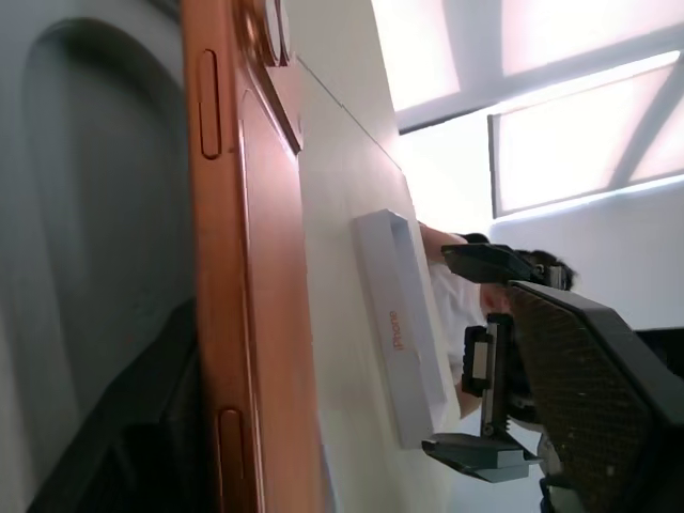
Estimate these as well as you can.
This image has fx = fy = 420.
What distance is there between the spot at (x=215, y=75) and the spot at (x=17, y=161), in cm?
4.2 centimetres

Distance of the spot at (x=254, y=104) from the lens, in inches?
3.1 inches

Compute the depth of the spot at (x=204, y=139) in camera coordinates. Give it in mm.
63 millimetres

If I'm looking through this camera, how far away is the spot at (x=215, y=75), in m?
0.065 metres

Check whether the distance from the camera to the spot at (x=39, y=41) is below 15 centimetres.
Yes

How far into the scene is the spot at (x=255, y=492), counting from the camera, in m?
0.061 metres

